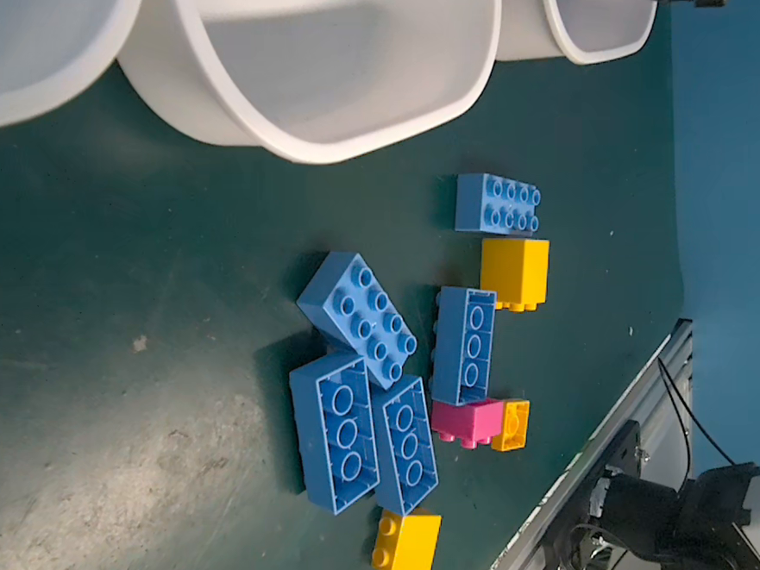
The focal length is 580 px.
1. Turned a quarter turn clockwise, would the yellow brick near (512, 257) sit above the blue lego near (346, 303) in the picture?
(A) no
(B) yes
A
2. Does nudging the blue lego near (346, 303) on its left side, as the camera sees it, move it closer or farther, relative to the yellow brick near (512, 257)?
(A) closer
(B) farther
A
